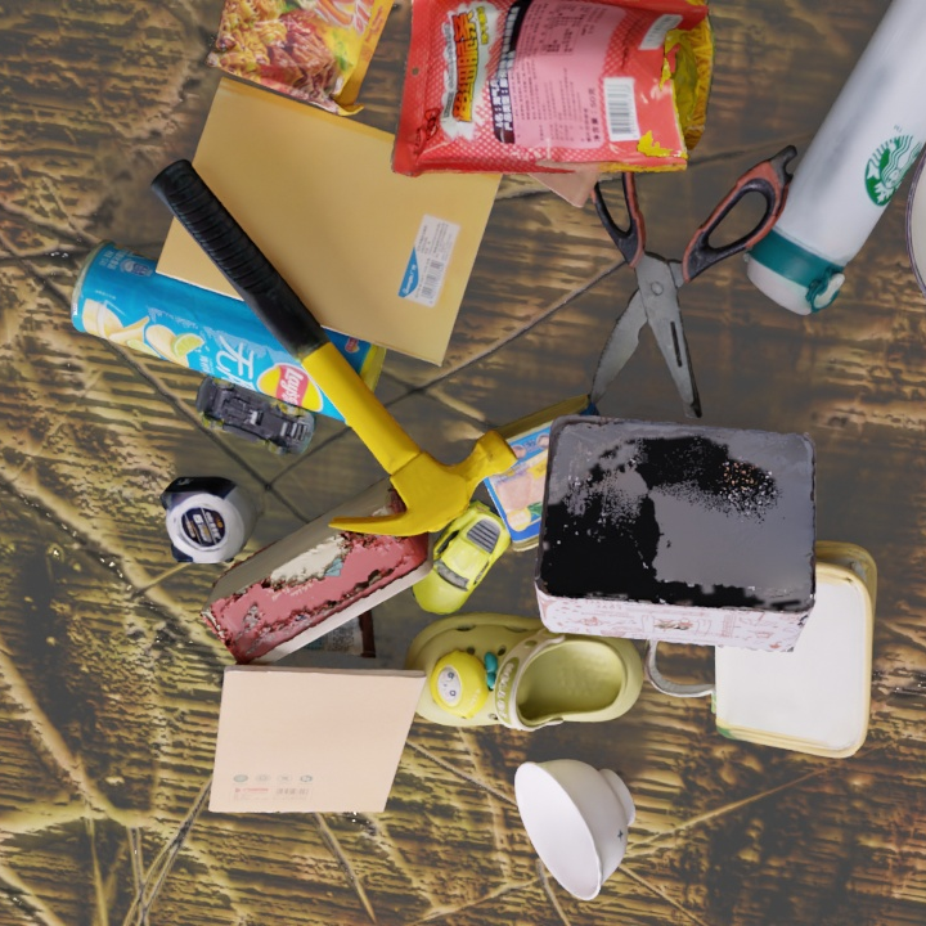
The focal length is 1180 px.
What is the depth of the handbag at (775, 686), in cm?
91.6
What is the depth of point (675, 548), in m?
0.736
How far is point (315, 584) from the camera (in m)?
0.847
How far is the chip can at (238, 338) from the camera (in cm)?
84.7
